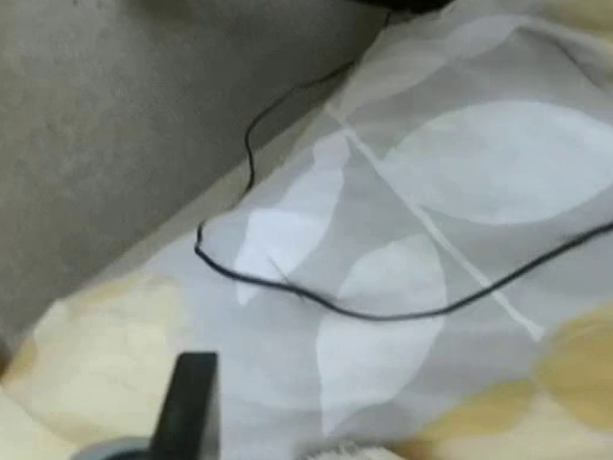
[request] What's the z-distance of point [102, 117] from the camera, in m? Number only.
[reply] 1.407
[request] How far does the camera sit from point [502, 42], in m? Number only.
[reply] 0.684
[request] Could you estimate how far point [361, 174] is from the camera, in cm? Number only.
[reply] 68.6
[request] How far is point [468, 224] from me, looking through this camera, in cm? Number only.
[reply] 66.2
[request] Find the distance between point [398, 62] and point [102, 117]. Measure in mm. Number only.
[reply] 777
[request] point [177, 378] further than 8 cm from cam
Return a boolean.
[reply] true
